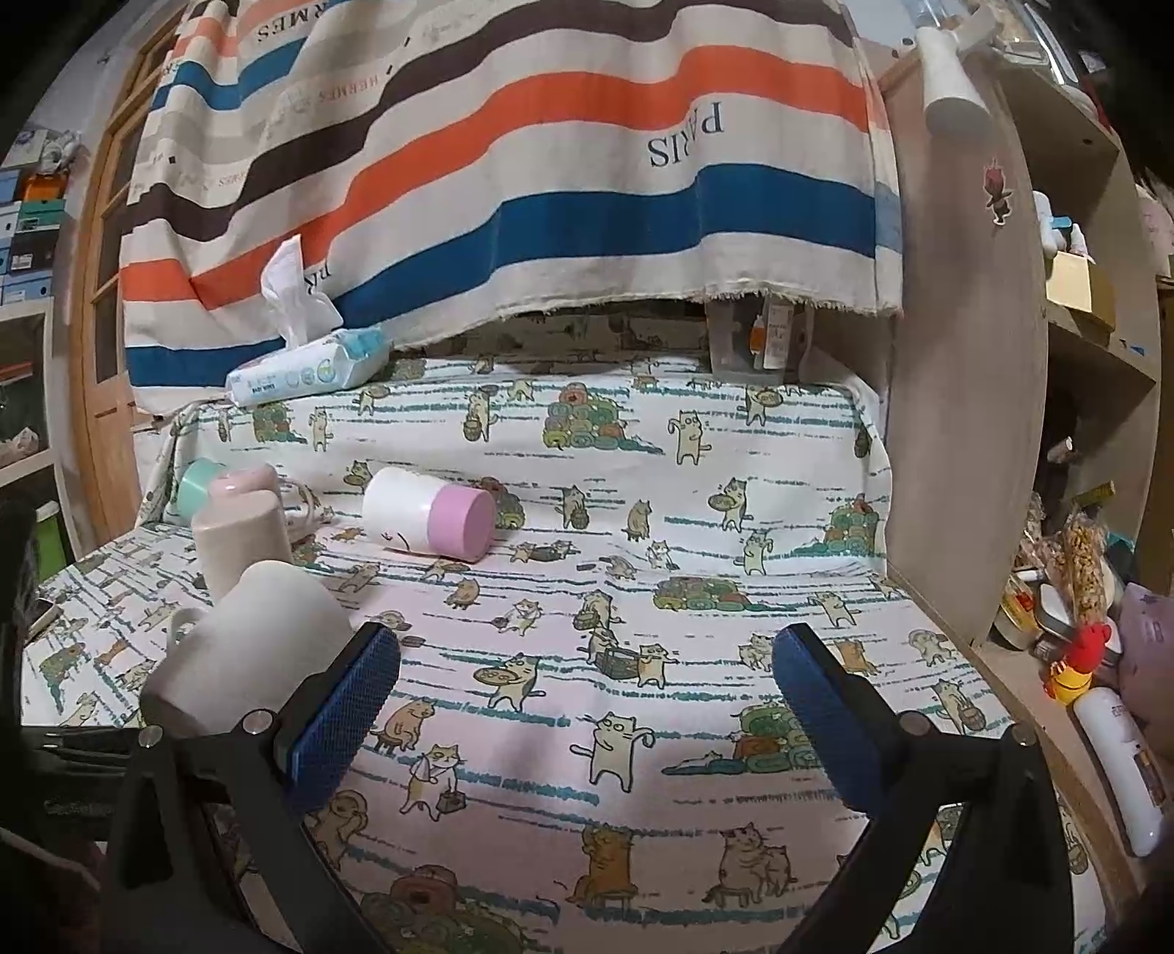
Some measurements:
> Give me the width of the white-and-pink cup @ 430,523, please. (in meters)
0.070
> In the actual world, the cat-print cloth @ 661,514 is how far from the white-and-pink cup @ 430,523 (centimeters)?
22.4
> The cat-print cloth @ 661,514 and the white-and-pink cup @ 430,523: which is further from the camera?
cat-print cloth
